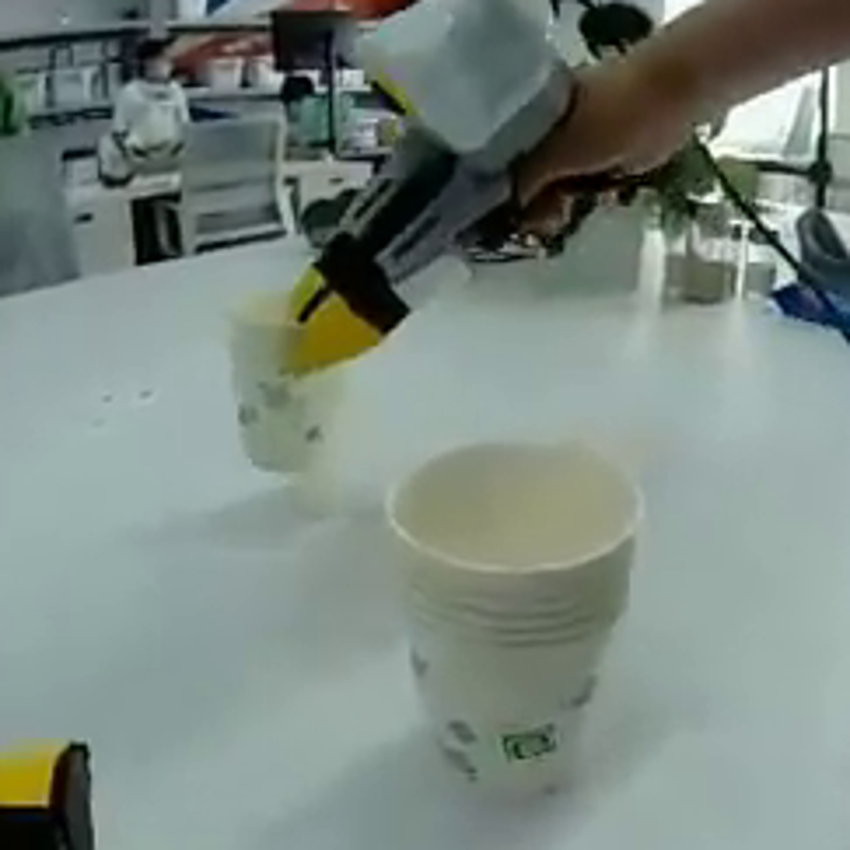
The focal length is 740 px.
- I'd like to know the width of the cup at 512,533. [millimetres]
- 58 millimetres
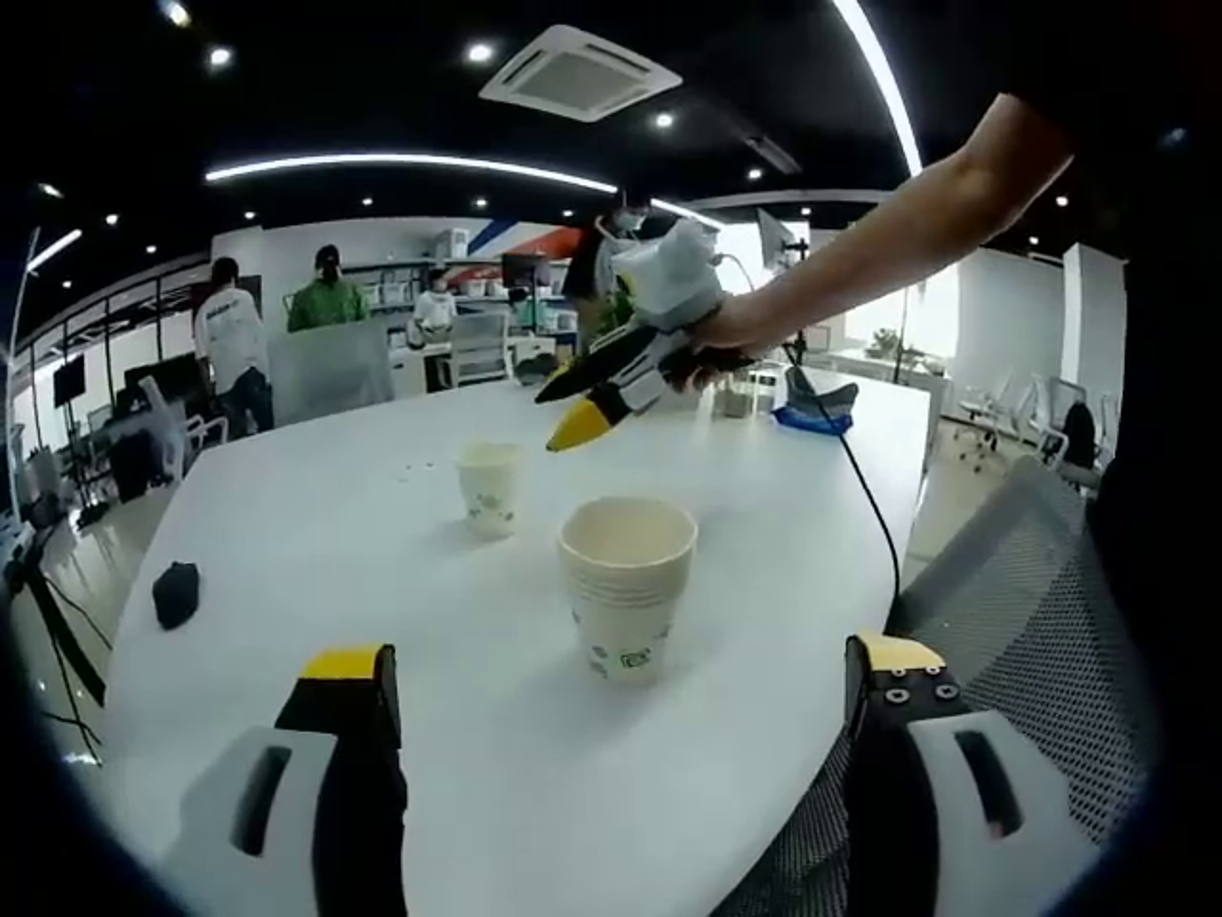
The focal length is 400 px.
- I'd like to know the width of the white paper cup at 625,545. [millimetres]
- 57 millimetres
